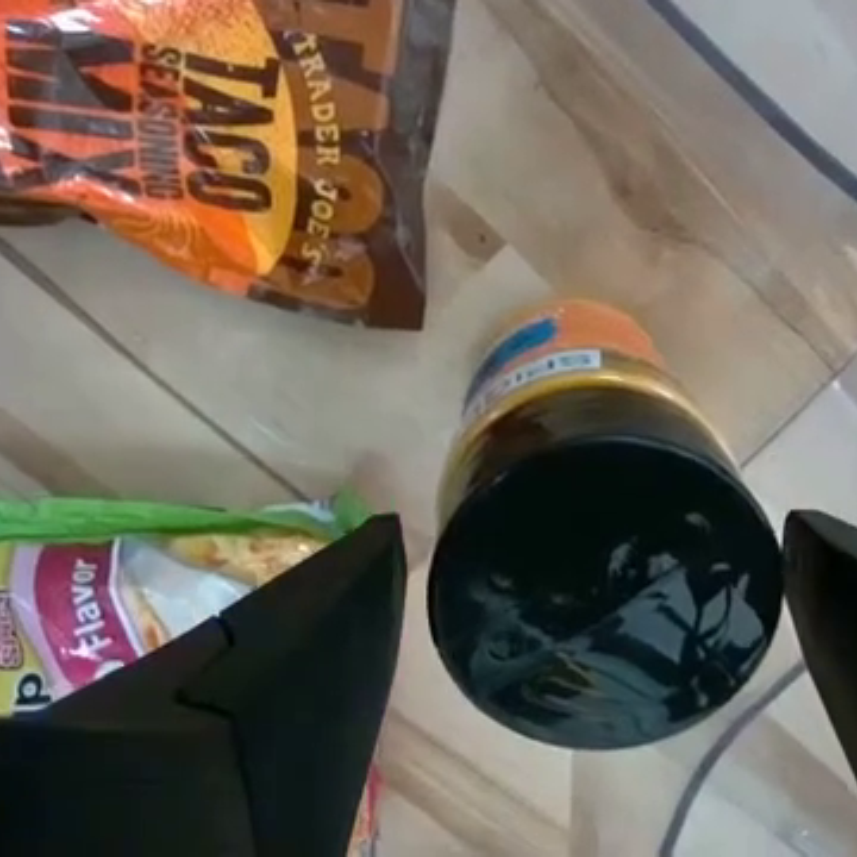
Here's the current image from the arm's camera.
Calculate the end-effector-frame translation, excluding approach, that aligns the gripper with the jar at x=601, y=548. Answer in mm. A rough figure will do. Count right and up as positive.
-3, 8

